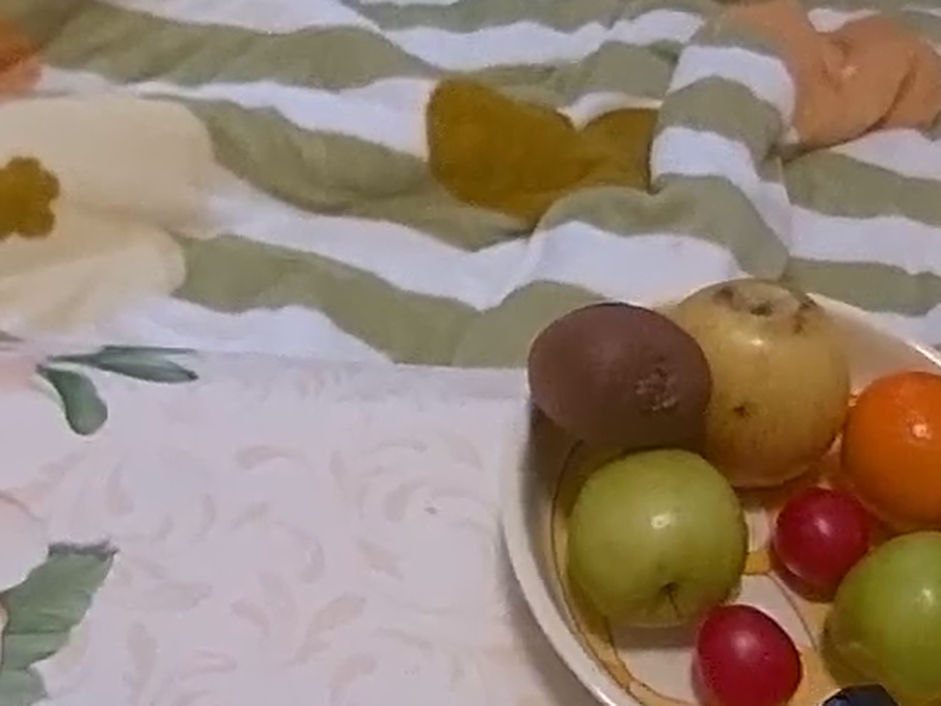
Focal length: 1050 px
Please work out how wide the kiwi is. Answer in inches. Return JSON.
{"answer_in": 2.1}
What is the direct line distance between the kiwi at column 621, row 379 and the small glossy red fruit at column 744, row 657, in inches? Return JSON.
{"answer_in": 3.5}
